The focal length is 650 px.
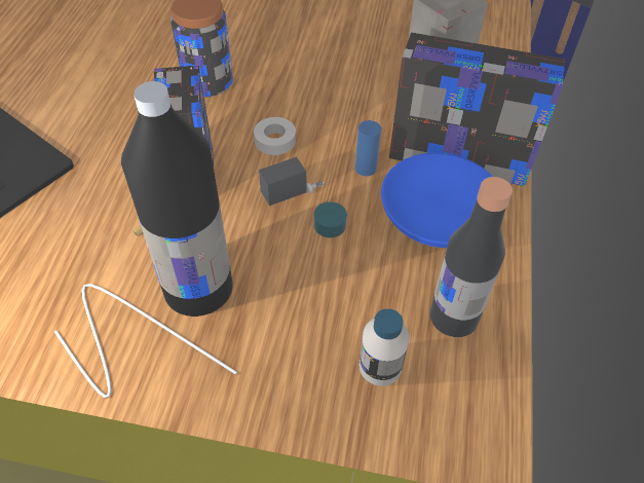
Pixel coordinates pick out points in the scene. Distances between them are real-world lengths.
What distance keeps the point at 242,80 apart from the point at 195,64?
10.4 centimetres

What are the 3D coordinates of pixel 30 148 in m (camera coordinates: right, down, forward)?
(-0.432, -0.138, 0.959)

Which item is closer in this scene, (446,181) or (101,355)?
(101,355)

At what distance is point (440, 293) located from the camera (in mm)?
750

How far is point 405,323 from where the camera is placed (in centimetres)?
79.9

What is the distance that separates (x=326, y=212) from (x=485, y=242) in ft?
0.890

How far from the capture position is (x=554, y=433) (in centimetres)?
129.3

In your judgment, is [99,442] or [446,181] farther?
[446,181]

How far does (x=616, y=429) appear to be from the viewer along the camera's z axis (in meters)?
0.979

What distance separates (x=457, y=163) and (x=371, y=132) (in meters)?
0.133

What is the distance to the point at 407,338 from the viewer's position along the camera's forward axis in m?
0.701

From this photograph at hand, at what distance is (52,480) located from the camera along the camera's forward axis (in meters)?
0.222

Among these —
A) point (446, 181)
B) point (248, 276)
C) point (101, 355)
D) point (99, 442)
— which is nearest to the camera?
point (99, 442)

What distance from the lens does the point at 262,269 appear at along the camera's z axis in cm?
84.5

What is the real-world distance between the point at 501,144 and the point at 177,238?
468 mm

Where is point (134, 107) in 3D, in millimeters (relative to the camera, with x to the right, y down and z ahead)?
(-299, -214, 1036)

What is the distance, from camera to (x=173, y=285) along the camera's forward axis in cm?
75.1

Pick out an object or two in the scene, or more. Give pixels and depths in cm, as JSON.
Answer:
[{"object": "bottle", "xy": [471, 262], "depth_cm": 67.5}, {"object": "bowl", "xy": [431, 195], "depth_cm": 92.2}, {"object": "cylinder", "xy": [368, 147], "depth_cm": 90.4}]
